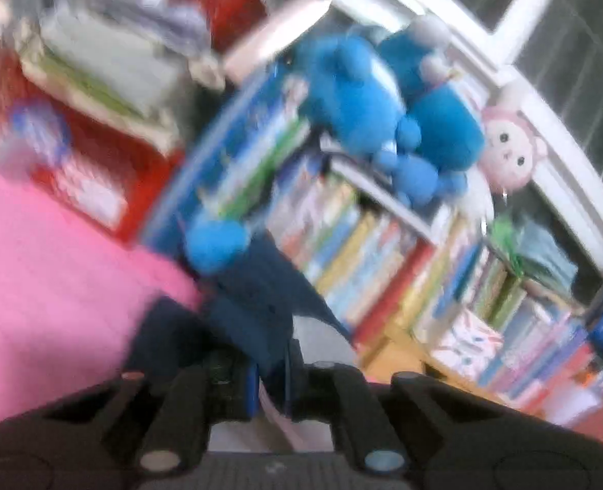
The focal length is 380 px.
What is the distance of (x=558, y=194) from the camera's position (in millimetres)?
704

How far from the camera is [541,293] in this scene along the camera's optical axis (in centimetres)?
61.1

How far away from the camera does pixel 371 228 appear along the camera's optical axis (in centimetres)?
53.5

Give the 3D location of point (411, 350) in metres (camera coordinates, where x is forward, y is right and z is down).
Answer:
(0.550, 0.169, 0.158)

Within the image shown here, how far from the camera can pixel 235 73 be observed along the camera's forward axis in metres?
0.404

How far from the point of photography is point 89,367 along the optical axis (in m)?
0.231

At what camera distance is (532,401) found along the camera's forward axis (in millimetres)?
661

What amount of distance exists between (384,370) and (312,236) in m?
0.228

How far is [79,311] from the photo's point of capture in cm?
27.3

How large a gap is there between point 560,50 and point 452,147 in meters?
0.617

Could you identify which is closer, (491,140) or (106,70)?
(106,70)

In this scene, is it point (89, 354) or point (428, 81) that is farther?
point (428, 81)

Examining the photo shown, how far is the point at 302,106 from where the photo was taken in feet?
1.500

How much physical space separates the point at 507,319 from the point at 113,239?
649mm

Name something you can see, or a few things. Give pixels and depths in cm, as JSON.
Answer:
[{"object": "red basket", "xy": [81, 166], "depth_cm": 39.6}]

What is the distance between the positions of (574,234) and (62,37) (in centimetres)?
101.9

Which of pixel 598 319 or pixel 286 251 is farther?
pixel 598 319

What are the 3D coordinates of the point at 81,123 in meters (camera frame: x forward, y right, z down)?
(0.383, -0.257, -0.147)
